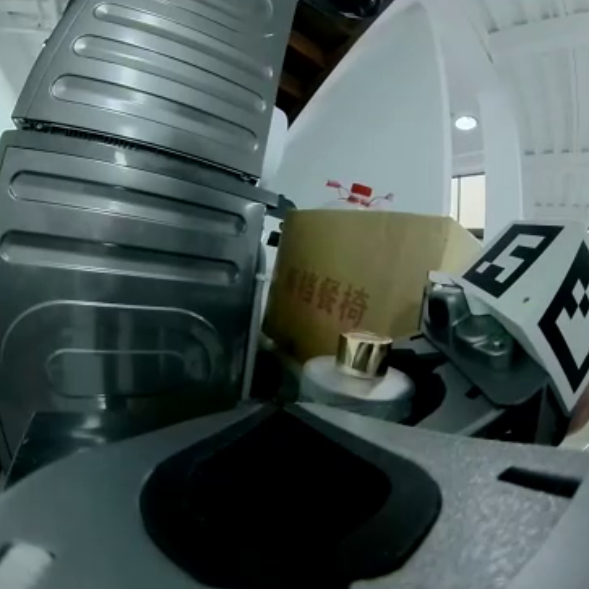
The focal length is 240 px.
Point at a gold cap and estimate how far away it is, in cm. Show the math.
Location: (362, 352)
Edges: (337, 349), (385, 359)
Apparent size = √((385 - 337)² + (359 - 349)²) = 49 px
Real size ≈ 2.8 cm
Depth = focal length × real size / apparent size = 240 × 2.8 / 49 = 13.7 cm
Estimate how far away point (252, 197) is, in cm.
46.9
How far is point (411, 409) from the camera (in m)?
0.123
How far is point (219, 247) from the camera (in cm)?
44.6
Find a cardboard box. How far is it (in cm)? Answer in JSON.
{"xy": [348, 268], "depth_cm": 58.3}
